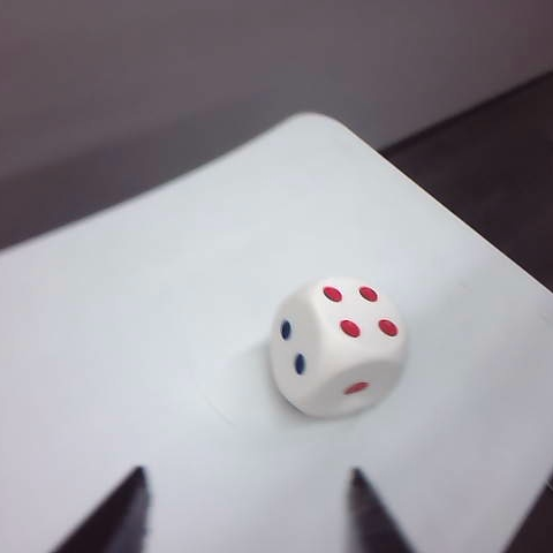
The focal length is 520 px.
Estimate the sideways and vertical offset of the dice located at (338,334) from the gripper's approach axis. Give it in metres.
right 0.034, down 0.124

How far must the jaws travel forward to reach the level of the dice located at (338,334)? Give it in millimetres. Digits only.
224

